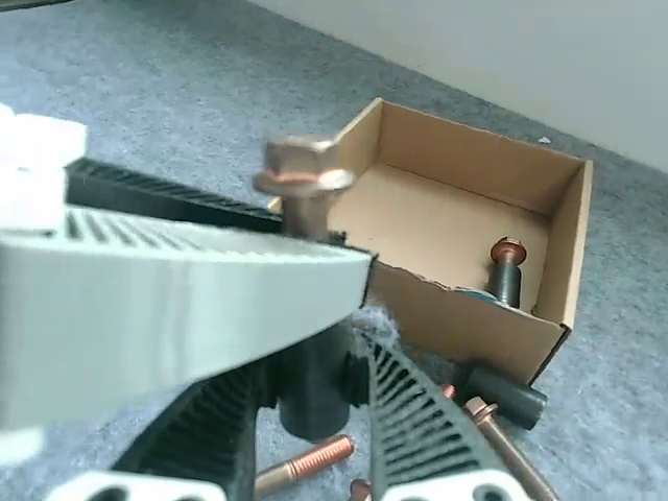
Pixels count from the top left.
**Looking at this photo, is point (615, 144) farther from the camera than point (266, 453)?**
Yes

**Can you tell if point (437, 89) is closer to the camera than point (395, 253)?**
No

**From where this photo was taken, how far away is point (591, 150)? Answer in centimeters. Round it.**
41 cm

